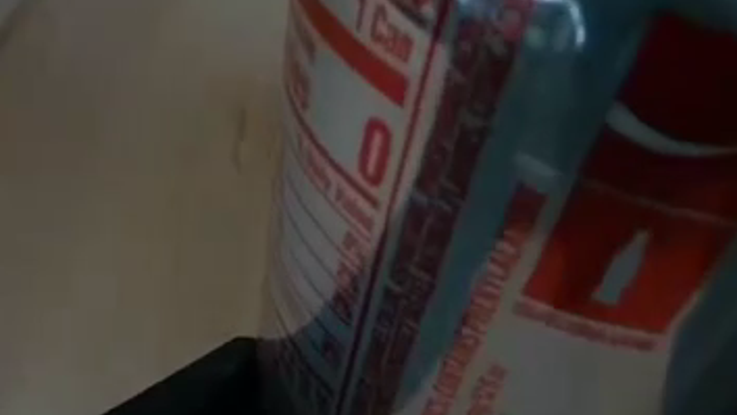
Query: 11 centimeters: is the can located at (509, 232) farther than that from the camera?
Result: no
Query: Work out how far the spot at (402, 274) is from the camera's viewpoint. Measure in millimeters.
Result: Its depth is about 69 millimeters.
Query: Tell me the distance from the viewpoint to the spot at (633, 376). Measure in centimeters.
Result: Roughly 6.7 centimeters.
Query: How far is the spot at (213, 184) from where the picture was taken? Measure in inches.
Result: Looks like 7.9 inches.
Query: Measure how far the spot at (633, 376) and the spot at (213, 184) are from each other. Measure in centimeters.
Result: Looks like 15.5 centimeters.
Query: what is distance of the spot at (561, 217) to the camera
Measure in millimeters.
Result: Estimated at 59 millimeters.
